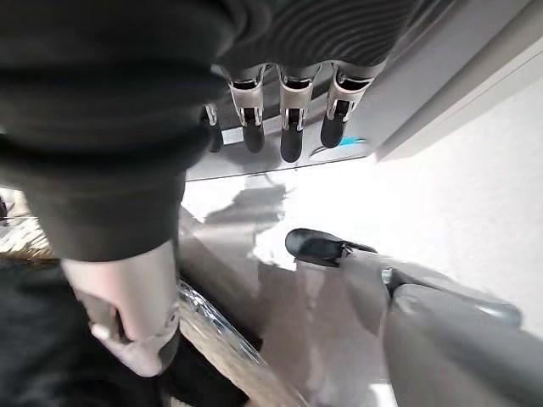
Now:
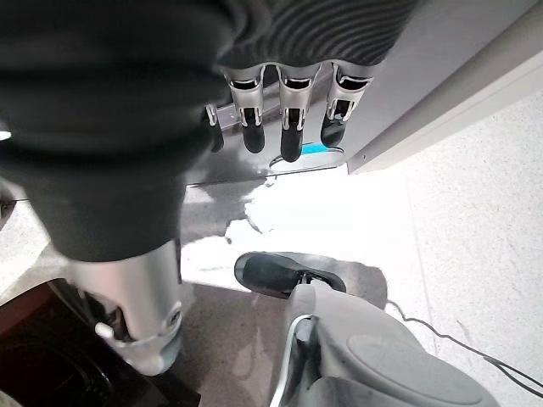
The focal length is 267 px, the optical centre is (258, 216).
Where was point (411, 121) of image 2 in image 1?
[424, 113]
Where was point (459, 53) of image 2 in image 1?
[449, 67]
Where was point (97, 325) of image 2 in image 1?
on the gripper
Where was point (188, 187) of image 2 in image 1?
[238, 179]
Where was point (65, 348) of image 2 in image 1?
hidden
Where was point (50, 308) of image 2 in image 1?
hidden
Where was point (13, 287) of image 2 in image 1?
hidden
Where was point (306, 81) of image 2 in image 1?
on the gripper
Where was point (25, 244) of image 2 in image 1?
hidden
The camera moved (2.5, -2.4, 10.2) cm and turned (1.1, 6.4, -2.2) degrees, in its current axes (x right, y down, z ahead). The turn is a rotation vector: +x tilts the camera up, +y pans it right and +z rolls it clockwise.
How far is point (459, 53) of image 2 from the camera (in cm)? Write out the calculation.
Same point in image 1: (449, 67)
Lens distortion: small
With the camera's turn undone = (449, 67) rotated by (-1.1, -6.4, 2.2) degrees = (410, 90)
Disparity in x = 410 - 459 = -49 px
Pixels from centre = 410 - 258 = 152 px
Depth = (focal length * move right - pixels from centre * move ahead) / disparity = (267 * 2.5 - 152 * 10.2) / (-49) = (667.5 - 1550.4) / (-49) = -882.9 / (-49) = 18.0 cm
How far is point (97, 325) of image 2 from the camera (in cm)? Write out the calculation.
Same point in image 1: it moves with the camera, so can't triangulate
Depth: about 9.5 cm
